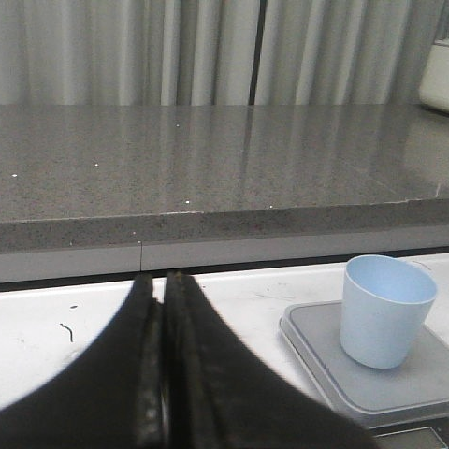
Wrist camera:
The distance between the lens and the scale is 39.1 centimetres.
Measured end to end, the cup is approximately 10.2 centimetres.
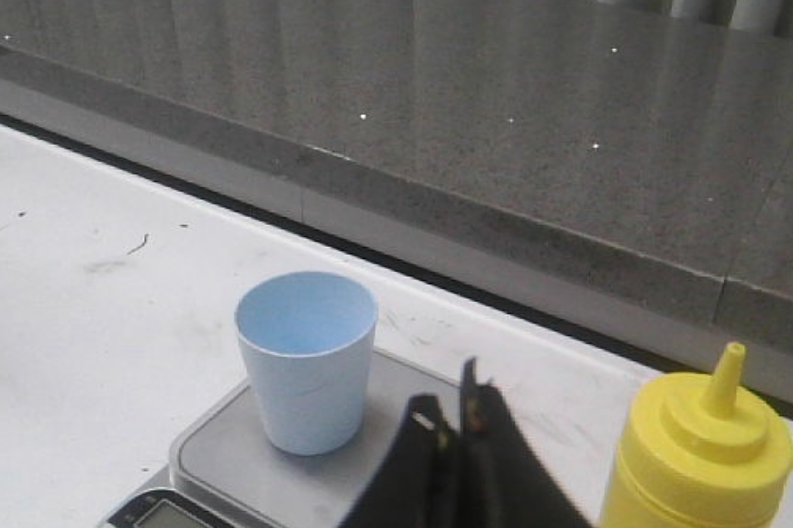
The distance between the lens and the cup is 43.7 centimetres.
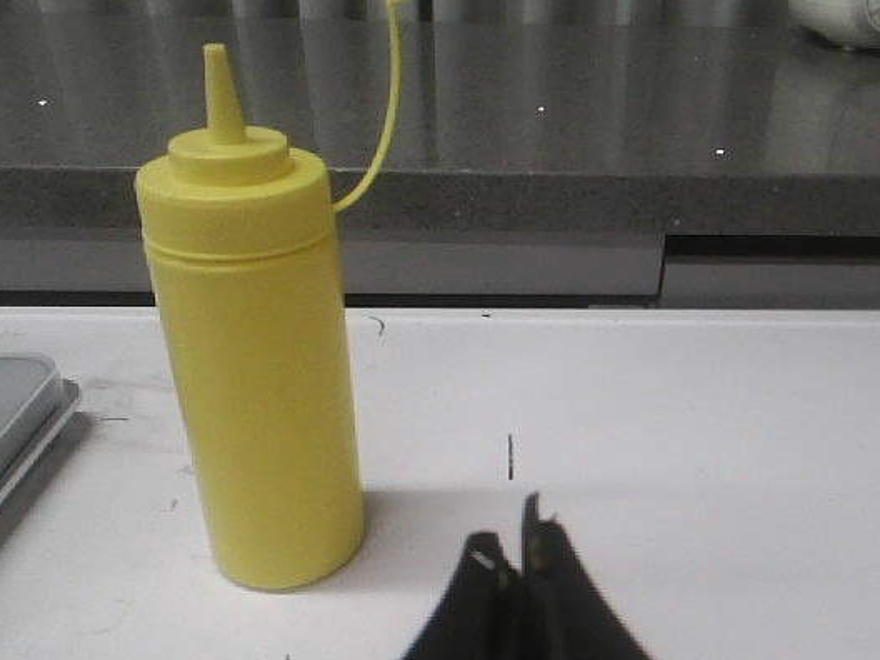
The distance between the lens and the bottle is 24.0 centimetres.
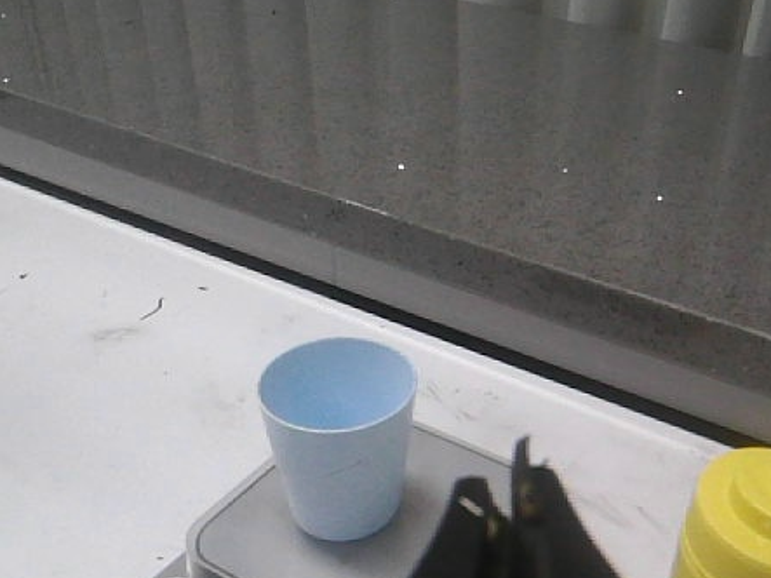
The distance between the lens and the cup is 43.6 centimetres.
